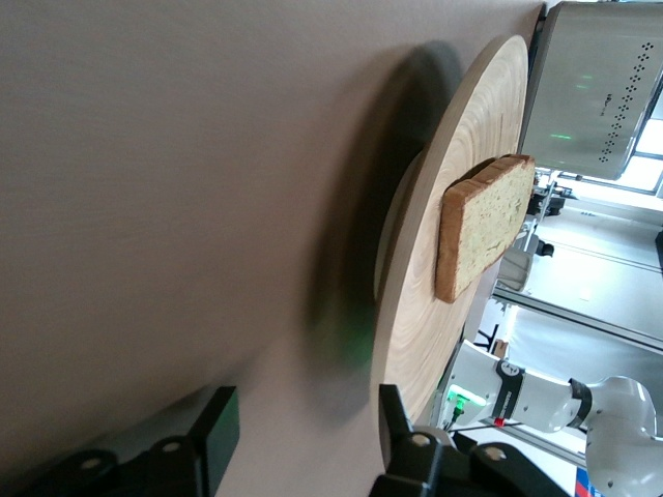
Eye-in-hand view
- the bread at (482, 223) left/right of gripper: Right
- end effector approach distance the plate at (430, 322): 150 mm
- distance from camera to the bread at (482, 223): 266 mm
- the plate at (430, 322) L/R of the jaws: Right
- the bread at (482, 223) vertical misalignment, end effector frame: 73 mm up
